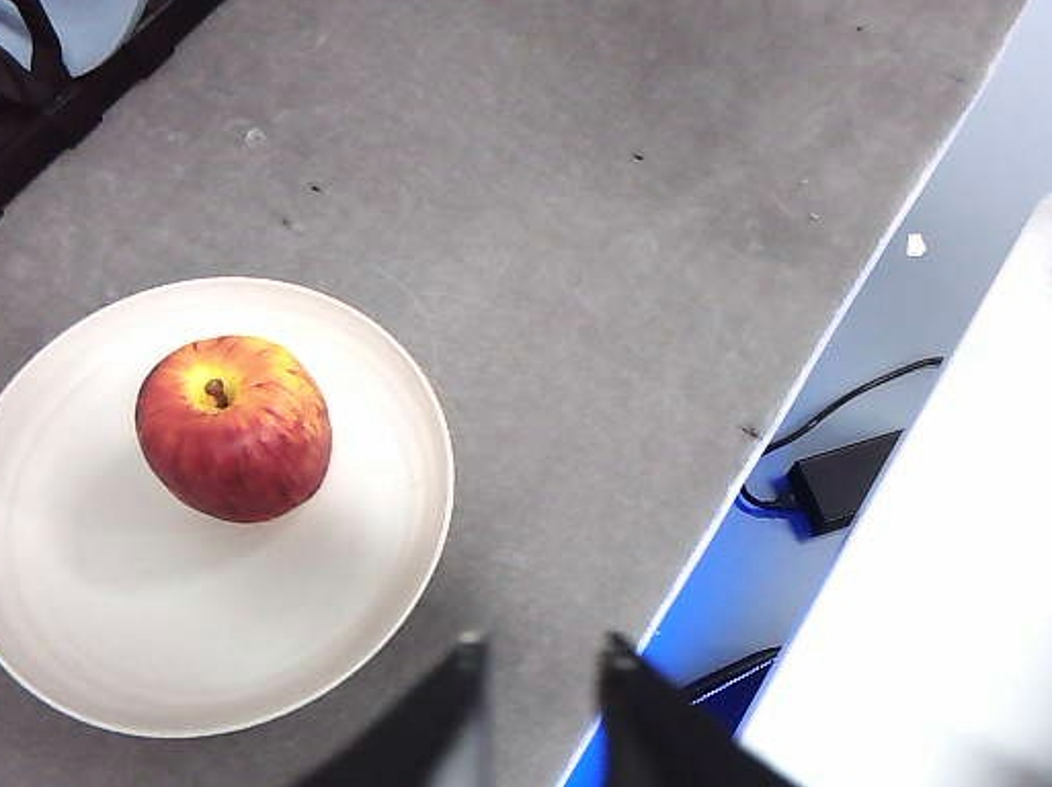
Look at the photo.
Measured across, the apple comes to 7 centimeters.
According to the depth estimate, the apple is 33 centimeters from the camera.
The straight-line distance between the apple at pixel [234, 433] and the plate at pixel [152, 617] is 11 centimeters.
